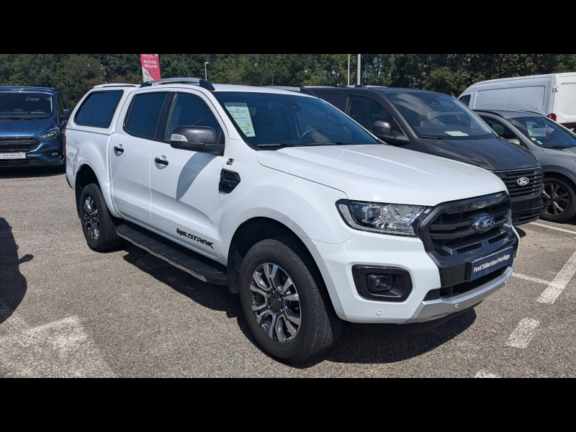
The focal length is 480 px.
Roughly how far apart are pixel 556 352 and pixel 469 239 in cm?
121

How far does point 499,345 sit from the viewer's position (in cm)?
358

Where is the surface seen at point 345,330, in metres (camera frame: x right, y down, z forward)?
(0.46, 0.91, 3.82)

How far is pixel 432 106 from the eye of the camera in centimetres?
702

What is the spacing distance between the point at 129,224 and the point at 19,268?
1.27m

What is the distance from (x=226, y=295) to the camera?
4.52 m

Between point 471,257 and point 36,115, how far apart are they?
12038 mm

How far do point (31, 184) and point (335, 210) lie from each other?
974cm

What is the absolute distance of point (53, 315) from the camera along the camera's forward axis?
4027mm

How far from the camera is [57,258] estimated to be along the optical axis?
5.44 metres

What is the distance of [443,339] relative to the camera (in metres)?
3.68

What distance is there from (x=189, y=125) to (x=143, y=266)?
1.89m

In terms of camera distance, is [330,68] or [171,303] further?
[330,68]

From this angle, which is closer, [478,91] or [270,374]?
[270,374]

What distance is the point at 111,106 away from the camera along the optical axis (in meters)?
5.38

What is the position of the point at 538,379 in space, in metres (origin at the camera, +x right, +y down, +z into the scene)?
(1.62, 1.06, 3.12)

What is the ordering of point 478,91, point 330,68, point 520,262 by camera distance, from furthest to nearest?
1. point 330,68
2. point 478,91
3. point 520,262

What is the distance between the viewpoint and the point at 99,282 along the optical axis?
475cm

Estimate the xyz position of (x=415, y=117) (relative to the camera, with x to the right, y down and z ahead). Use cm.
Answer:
(178, -138, 670)

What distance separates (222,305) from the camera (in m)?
4.28

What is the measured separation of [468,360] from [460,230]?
1.01 m

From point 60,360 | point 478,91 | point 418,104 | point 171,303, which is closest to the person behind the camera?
point 60,360

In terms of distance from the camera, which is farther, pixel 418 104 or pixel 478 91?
pixel 478 91
